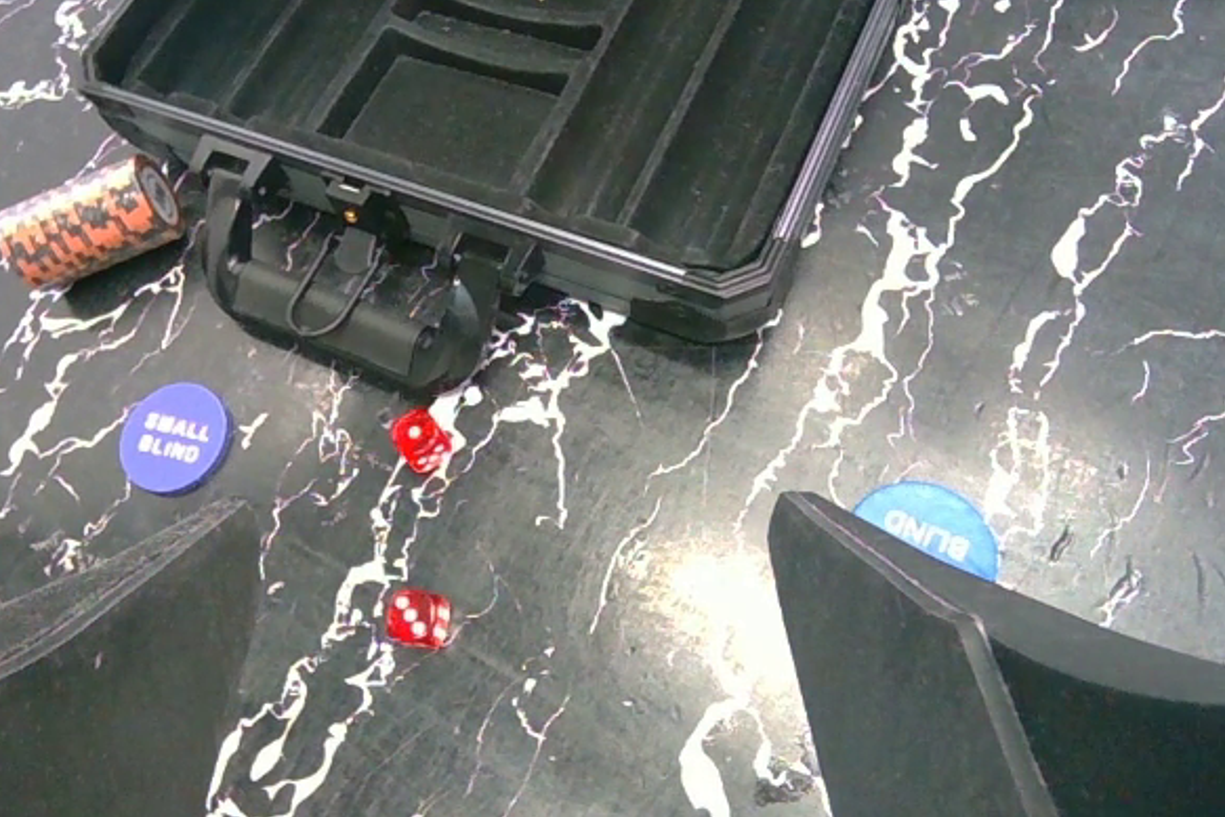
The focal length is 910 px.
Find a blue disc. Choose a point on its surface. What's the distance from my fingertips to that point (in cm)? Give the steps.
Where the fingertips would meet: pixel (480, 502), depth ≈ 14.9 cm
Blue disc: pixel (177, 427), depth ≈ 37.4 cm
Ahead = object depth - fingertip depth = 37.4 - 14.9 = 22.5 cm
Right of the fingertips ≈ -13.7 cm
Down from the fingertips ≈ -0.4 cm
Straight-line distance = √(ahead² + right² + down²) = √(22.5² + (-13.7)² + (-0.4)²) = 26.3 cm
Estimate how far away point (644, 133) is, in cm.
37.2
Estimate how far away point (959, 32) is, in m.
0.39
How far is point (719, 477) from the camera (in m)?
0.33
